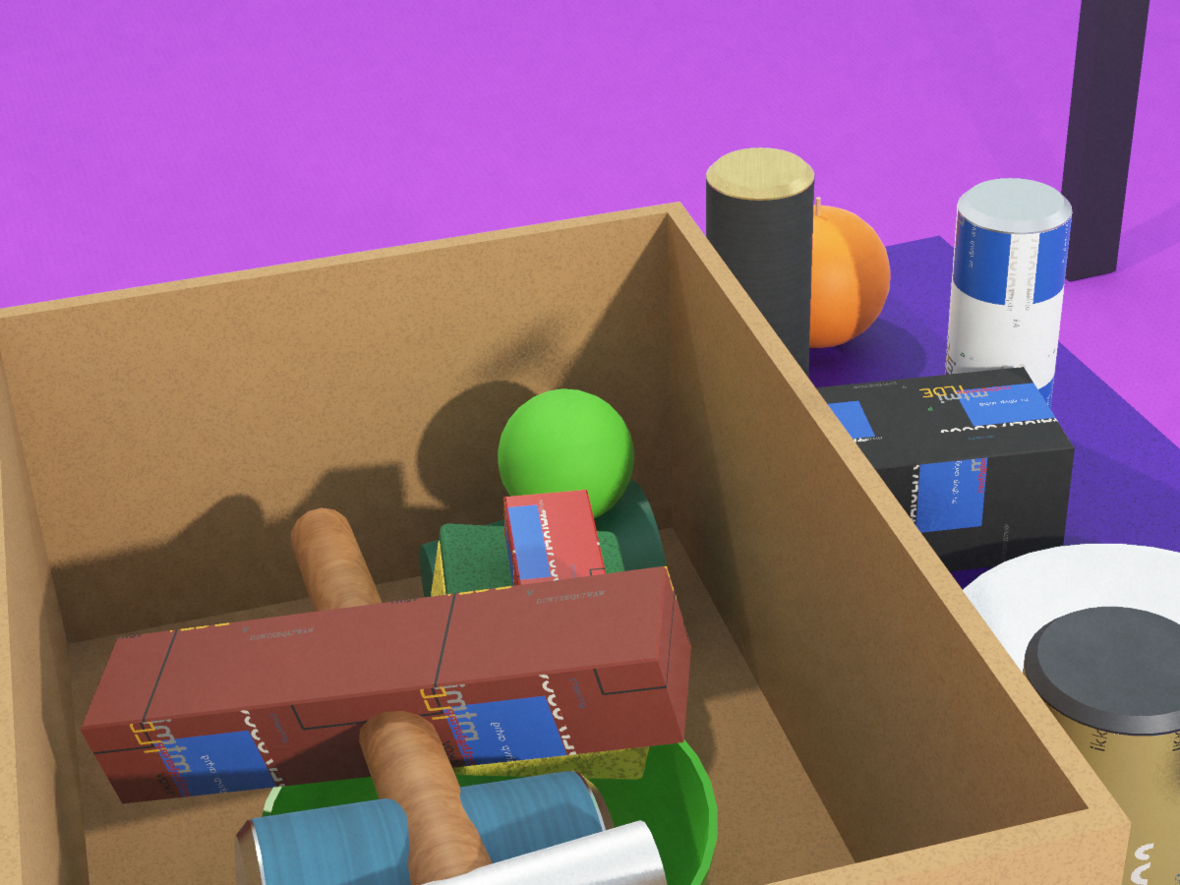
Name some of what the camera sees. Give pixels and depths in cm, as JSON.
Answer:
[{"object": "ball", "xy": [566, 448], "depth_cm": 79.7}, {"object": "box", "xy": [392, 659], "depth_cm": 64.9}]

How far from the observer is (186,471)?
85.5 centimetres

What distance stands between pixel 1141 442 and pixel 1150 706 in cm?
37.2

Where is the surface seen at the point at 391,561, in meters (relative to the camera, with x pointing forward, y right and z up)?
(0.909, -0.091, -0.055)

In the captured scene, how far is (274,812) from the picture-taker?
0.71m

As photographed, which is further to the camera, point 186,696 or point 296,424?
point 296,424

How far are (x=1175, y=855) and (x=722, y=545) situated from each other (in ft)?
0.82

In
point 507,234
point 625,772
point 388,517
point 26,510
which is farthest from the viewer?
point 388,517

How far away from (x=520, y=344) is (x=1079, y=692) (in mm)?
313

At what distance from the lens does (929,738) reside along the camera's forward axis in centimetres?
65.3

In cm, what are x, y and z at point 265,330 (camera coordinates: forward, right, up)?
(82.9, -13.6, 4.7)

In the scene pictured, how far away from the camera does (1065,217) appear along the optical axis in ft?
3.02

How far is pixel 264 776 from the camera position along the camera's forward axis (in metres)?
0.67

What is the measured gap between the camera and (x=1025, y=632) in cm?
85.5

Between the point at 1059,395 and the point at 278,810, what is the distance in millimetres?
507

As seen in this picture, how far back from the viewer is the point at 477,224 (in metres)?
2.69

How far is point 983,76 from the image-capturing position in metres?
3.06

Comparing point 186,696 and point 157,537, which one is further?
point 157,537
